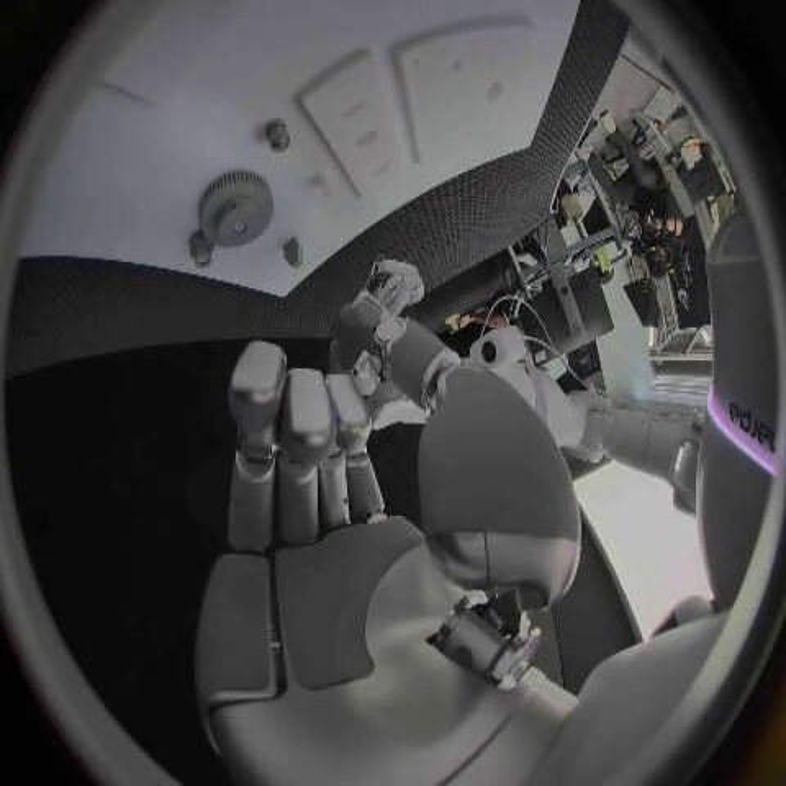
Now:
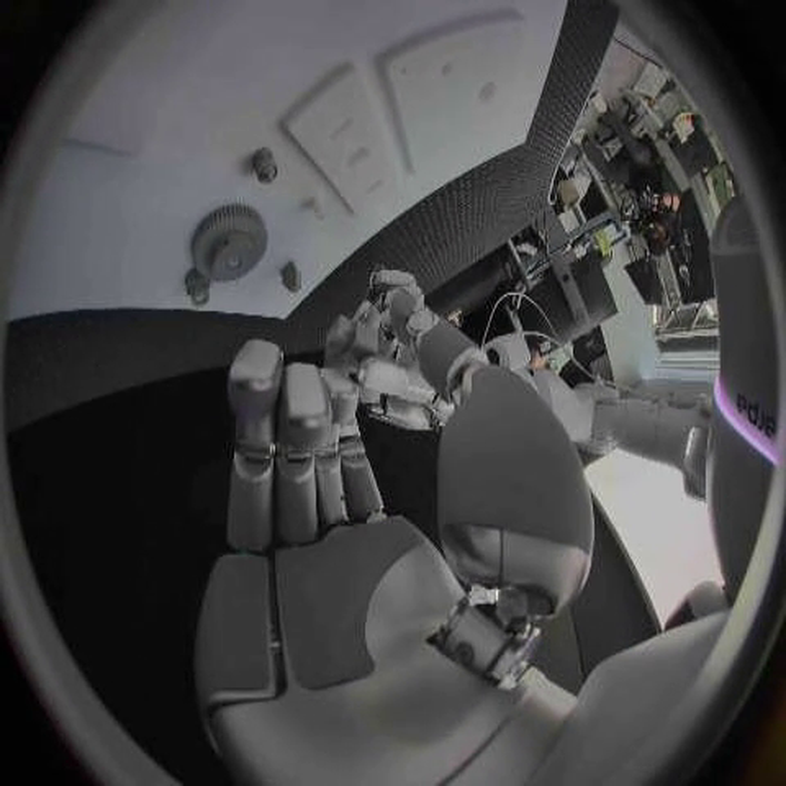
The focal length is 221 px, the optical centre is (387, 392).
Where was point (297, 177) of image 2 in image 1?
[307, 152]
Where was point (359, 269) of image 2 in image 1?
[361, 255]
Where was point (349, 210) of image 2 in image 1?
[355, 192]
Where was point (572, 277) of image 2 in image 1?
[570, 290]
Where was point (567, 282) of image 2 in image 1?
[565, 295]
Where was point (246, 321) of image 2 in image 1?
[247, 295]
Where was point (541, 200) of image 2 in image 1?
[543, 208]
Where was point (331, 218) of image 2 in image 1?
[337, 198]
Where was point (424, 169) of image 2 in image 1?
[430, 161]
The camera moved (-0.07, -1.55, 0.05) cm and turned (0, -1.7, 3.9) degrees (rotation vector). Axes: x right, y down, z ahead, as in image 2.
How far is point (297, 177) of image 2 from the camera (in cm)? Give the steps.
Same point in image 1: (307, 152)
Lens distortion: too large to triangulate
Depth ≈ 12.6 cm
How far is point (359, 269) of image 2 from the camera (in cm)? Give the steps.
Same point in image 1: (361, 255)
Lens distortion: too large to triangulate
Depth ≈ 31.4 cm
